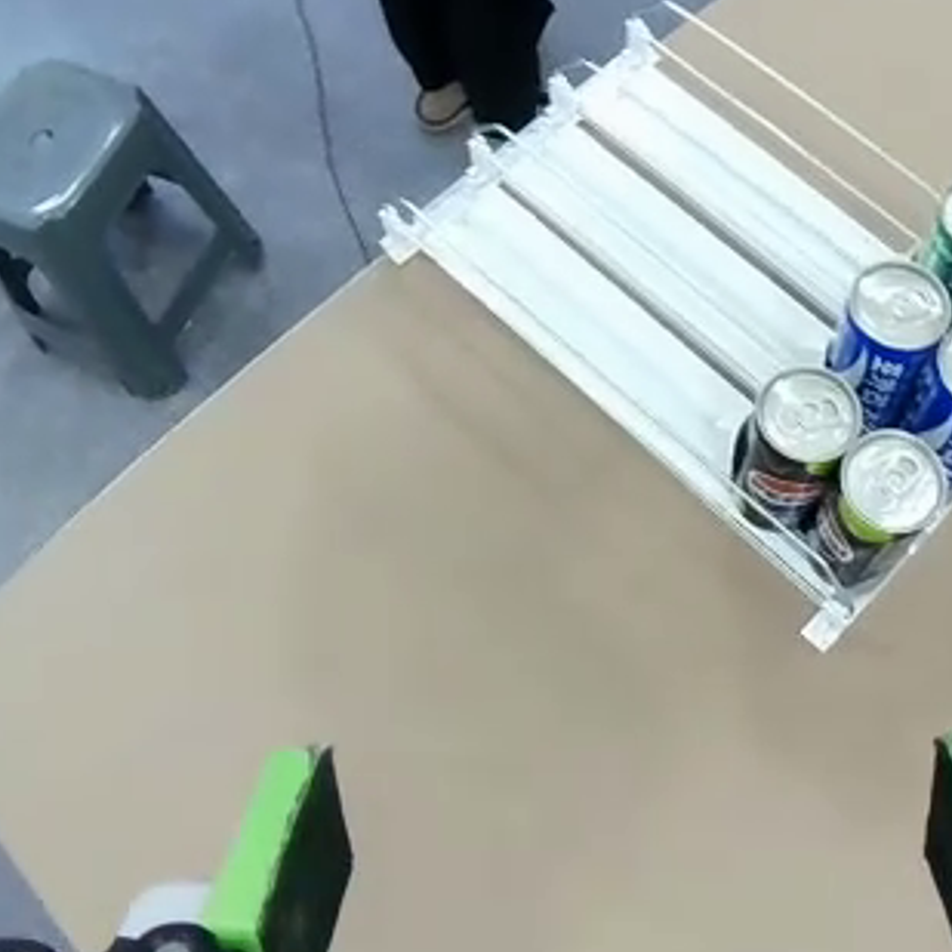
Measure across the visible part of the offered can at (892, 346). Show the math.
Actual span ≈ 4.6 cm
Edges: (843, 322), (925, 363)
Span in the image = √((925 − 843)² + (363 − 322)²) = 92 px
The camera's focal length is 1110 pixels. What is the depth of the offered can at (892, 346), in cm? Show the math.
Distance from the camera = focal length × actual span / span in the image = 1110 × 4.6 / 92 = 55.5 cm
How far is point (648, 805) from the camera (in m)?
0.580
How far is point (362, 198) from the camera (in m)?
1.809
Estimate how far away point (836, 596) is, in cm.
60.5
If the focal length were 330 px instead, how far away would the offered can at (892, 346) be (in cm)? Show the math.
Distance from the camera = focal length × actual span / span in the image = 330 × 4.6 / 92 = 16.5 cm
